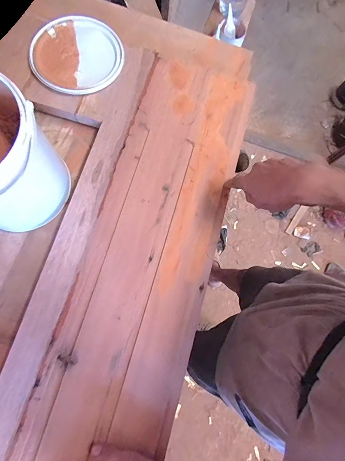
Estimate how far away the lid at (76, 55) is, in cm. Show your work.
Endpoints: (28, 55), (124, 55)
True span ≈ 19.1 cm
Span in the image = 124 - 28 = 96 px
Focal length ≈ 260 px
Depth = focal length * true span / span in the image = 260 * 19.1 / 96 = 51.7 cm
